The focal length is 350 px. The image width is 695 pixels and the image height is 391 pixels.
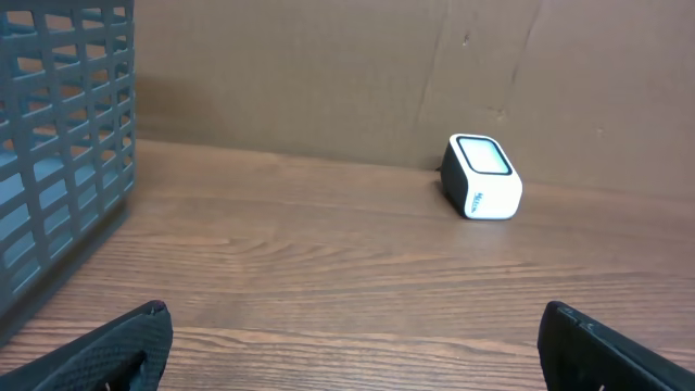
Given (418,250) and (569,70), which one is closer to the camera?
(418,250)

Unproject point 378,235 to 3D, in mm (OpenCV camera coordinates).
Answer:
(37, 49, 448)

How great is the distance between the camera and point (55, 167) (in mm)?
263

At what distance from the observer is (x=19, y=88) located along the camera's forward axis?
20.8 centimetres

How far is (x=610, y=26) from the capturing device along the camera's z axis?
21.65 inches

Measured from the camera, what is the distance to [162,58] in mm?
541

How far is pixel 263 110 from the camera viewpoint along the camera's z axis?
0.589 metres

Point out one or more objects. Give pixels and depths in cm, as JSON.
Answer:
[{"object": "brown wall", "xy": [273, 76], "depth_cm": 56.3}, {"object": "white scanner", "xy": [483, 179], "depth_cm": 49.3}, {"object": "table", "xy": [327, 273], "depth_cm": 37.3}, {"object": "grey basket", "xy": [54, 142], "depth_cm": 24.6}]

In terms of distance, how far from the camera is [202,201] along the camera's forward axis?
0.454m

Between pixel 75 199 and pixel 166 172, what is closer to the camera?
pixel 75 199

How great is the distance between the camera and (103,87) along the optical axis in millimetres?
292

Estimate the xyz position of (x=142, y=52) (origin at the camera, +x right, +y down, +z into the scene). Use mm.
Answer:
(-316, -220, 535)

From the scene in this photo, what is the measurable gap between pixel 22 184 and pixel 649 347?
1.801 ft

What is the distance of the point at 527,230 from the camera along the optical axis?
512mm

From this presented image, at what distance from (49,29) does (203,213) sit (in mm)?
246

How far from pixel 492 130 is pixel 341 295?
44.1 cm

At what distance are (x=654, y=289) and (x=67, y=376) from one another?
57.1 cm

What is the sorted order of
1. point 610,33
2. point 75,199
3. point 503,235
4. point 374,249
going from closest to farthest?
point 75,199
point 374,249
point 503,235
point 610,33
